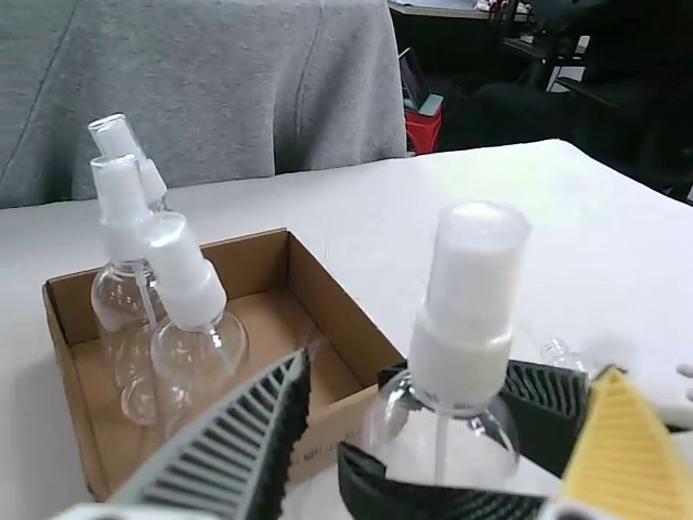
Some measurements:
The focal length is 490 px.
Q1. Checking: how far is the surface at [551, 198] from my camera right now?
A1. approx. 53.6 cm

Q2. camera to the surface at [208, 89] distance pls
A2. approx. 43.6 cm

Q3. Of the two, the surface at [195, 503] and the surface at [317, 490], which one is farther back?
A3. the surface at [317, 490]

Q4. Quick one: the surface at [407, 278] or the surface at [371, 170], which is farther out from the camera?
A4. the surface at [371, 170]

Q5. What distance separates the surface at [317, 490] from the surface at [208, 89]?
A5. approx. 34.5 cm

